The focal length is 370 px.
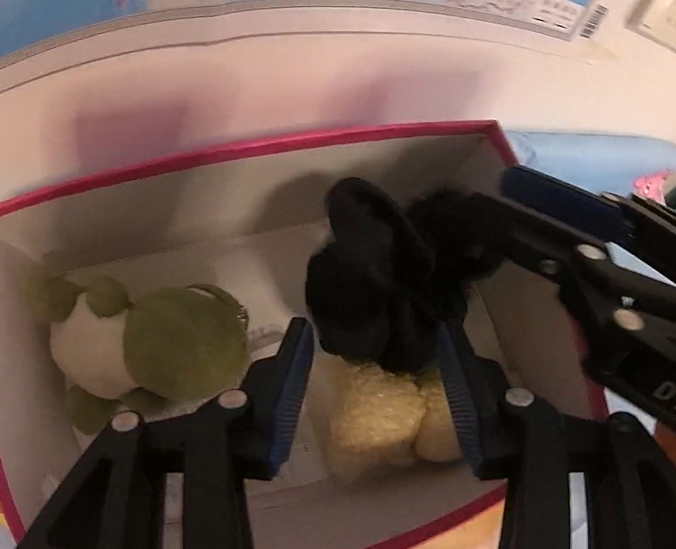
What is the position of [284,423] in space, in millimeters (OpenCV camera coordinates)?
(-13, 34, 80)

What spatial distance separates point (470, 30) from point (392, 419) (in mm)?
195

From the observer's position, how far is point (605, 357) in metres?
0.088

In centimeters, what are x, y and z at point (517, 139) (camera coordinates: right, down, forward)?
(13.0, -9.7, 23.4)

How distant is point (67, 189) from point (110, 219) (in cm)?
3.1

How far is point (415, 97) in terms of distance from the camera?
7.09 inches

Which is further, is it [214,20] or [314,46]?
[314,46]

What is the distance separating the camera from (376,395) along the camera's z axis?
17.1 centimetres

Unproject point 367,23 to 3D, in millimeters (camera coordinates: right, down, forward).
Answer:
(10, -106, 130)

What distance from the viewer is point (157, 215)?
0.167 metres

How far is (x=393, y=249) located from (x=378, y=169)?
6.2 cm

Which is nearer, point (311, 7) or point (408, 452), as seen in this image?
point (311, 7)

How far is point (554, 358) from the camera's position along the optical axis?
0.530 ft

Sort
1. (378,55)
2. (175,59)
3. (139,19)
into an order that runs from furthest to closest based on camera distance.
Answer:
(378,55) → (175,59) → (139,19)

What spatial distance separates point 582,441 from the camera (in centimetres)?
6.0

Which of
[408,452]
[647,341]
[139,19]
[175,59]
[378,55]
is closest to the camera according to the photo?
[647,341]

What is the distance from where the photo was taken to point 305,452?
0.184 metres

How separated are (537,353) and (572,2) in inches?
7.68

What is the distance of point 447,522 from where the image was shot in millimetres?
120

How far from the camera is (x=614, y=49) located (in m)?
0.161

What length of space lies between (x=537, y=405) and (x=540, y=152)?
0.238m

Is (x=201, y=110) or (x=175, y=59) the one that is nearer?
(x=175, y=59)

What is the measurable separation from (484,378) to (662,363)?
5.6 centimetres
